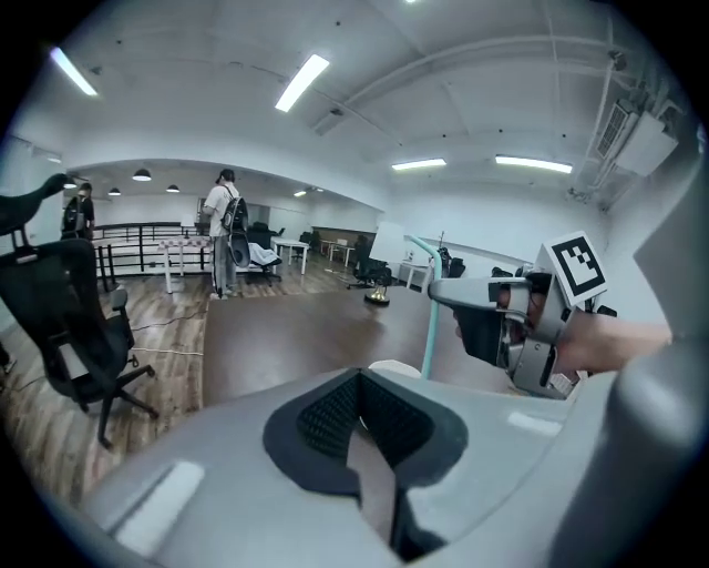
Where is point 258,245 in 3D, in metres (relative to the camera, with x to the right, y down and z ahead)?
(-1.607, -0.669, 2.485)

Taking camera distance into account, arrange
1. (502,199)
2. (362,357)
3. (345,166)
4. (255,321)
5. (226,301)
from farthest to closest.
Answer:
(345,166) → (502,199) → (226,301) → (255,321) → (362,357)

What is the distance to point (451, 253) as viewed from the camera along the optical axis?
3.66 metres

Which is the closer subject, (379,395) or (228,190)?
(379,395)

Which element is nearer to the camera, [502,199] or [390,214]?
[502,199]

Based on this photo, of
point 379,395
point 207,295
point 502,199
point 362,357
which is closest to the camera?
point 379,395

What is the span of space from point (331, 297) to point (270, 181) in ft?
17.97

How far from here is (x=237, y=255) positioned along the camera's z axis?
177.2 cm

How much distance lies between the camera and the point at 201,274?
95.53 inches

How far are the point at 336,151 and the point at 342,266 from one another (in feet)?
10.43

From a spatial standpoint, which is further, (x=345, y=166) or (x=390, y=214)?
(x=390, y=214)

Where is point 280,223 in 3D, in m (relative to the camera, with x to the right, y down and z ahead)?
(-2.443, -2.035, 4.957)

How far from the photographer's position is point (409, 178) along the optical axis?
4141 mm

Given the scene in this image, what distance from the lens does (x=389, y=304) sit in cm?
79.2

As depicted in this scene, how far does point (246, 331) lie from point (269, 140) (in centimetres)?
388.6

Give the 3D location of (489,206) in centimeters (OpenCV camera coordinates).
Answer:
(288.5, -172.8, 286.5)

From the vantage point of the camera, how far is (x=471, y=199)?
3119mm

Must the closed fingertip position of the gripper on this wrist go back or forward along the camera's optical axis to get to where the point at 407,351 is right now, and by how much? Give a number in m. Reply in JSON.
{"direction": "forward", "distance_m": 0.337}

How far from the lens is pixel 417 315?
71.7 cm

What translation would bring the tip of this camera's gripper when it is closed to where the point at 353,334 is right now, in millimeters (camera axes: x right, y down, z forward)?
(-15, 92, 381)

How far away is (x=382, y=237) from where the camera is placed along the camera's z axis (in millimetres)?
721

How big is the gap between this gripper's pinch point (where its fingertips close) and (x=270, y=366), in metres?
0.29

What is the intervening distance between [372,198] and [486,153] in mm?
2942

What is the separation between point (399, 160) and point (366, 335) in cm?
451.6

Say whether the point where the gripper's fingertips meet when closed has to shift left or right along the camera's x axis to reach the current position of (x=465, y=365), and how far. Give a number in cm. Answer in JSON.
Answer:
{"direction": "right", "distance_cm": 30.9}

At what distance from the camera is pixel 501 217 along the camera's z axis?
2717 millimetres

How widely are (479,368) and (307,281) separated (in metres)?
3.20
